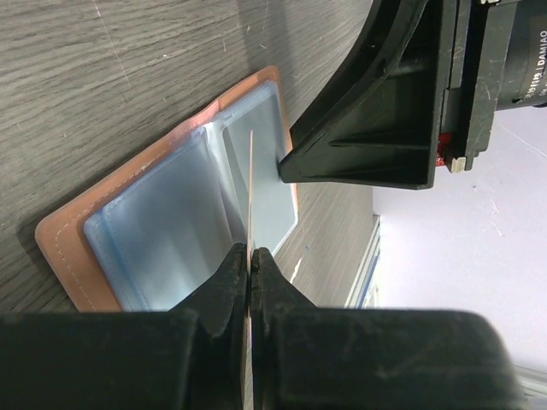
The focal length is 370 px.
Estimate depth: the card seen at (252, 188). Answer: 18.9 cm or so.
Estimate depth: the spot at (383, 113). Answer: 18.2 cm or so.
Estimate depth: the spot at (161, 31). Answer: 13.6 cm or so.
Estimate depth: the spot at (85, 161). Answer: 11.2 cm or so.
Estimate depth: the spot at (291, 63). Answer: 24.2 cm or so.
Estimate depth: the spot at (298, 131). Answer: 22.3 cm or so.
